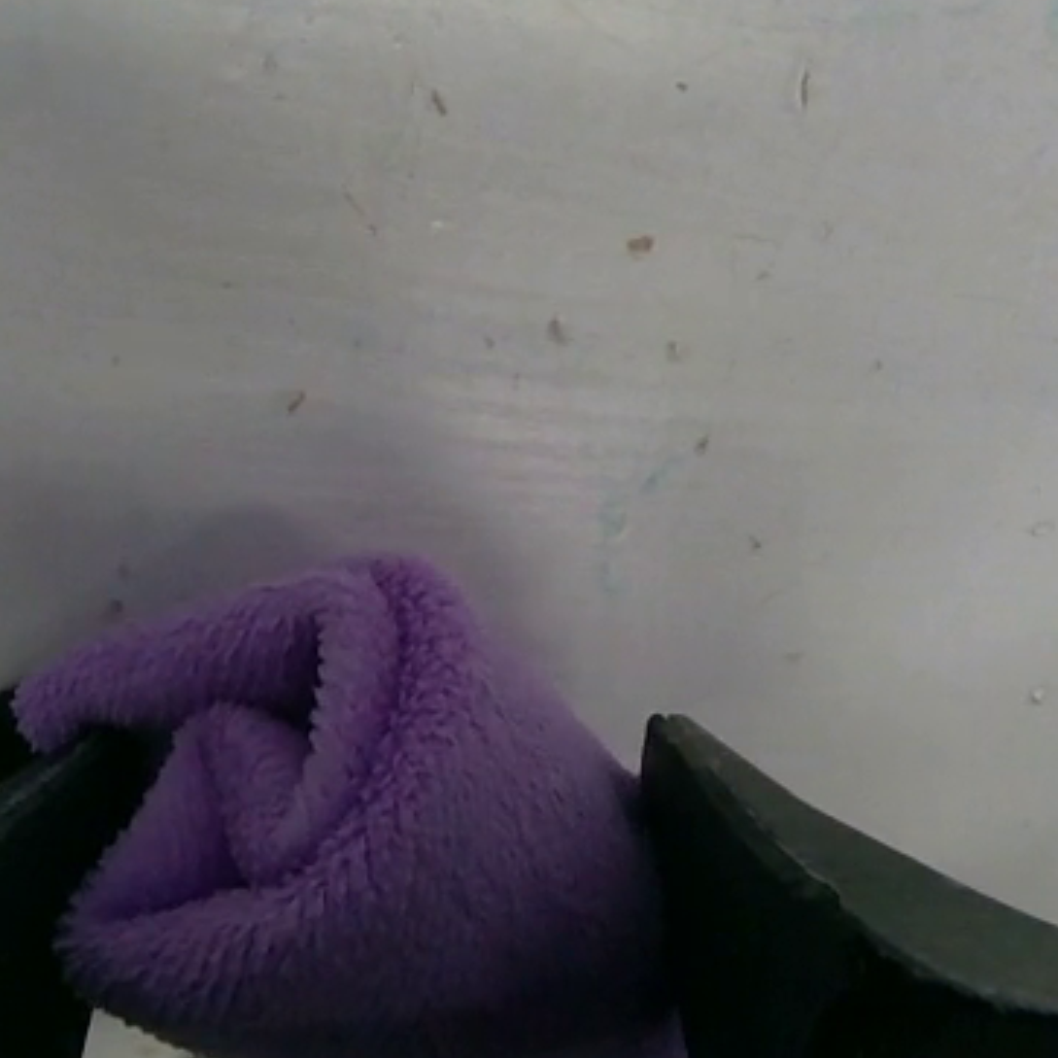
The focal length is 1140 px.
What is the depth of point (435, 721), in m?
0.116
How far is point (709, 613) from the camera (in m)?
0.178
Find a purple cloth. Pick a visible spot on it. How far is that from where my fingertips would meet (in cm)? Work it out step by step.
Where the fingertips would meet: at (390, 733), depth ~ 14.8 cm
Purple cloth: at (380, 893), depth ~ 10.8 cm
Ahead = object depth - fingertip depth = 10.8 - 14.8 = -4.0 cm
Right of the fingertips ~ 0.1 cm
Down from the fingertips ~ 0.9 cm
Total distance = sqrt(ahead**2 + right**2 + down**2) = sqrt((-4.0)**2 + 0.1**2 + 0.9**2) = 4.1 cm
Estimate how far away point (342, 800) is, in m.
0.114
